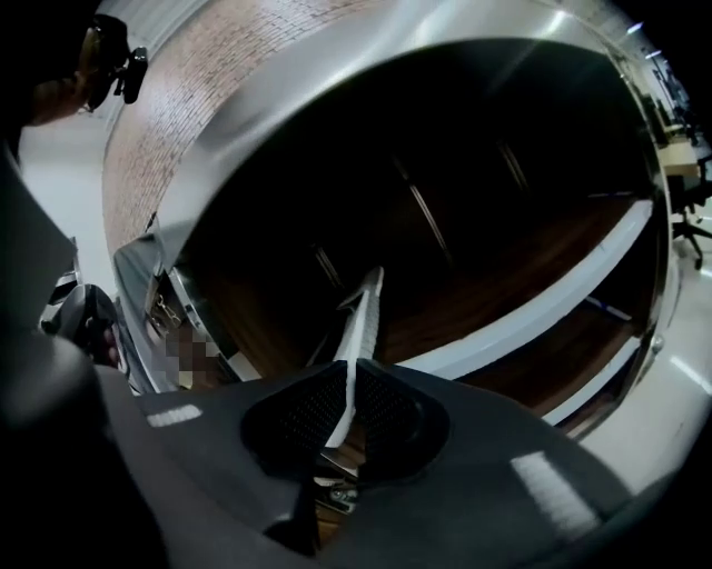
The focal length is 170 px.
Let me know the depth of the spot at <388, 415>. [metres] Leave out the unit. 0.069
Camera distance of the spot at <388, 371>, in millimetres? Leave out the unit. 78
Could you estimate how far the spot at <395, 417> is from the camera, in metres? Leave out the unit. 0.064
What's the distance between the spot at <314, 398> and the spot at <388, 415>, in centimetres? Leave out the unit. 3.8
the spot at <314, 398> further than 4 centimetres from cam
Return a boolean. True
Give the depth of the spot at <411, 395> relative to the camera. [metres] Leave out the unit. 0.059
